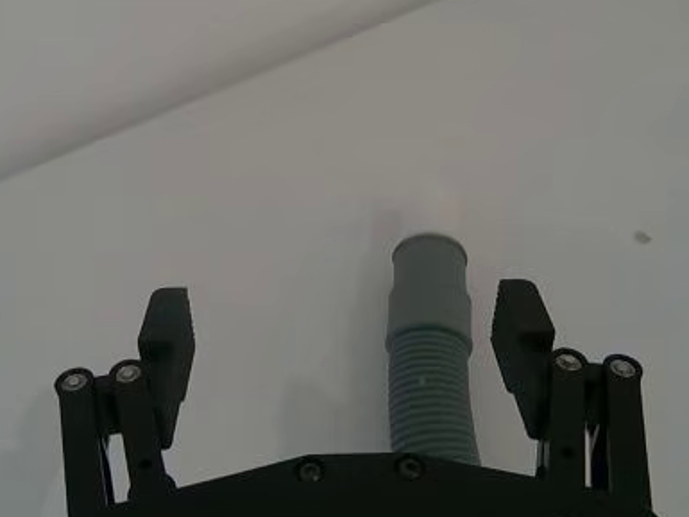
The range from the camera to the spot at (x=641, y=126) is 32 centimeters.
The distance from the camera to the spot at (x=45, y=315) is 22 centimeters.
Relative to the camera, the spot at (x=308, y=514) sits at a depth of 10 centimeters.
distance from the spot at (x=45, y=315) to the spot at (x=308, y=514) is roughly 16 centimeters
Comparing the spot at (x=208, y=333) and the spot at (x=156, y=138), the more distant object is the spot at (x=156, y=138).
